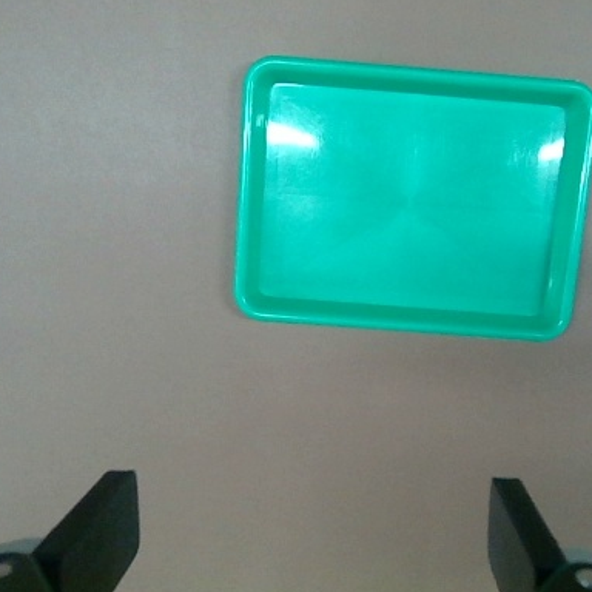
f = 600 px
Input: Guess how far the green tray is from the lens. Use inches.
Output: I'd estimate 23.7 in.
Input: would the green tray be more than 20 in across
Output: no
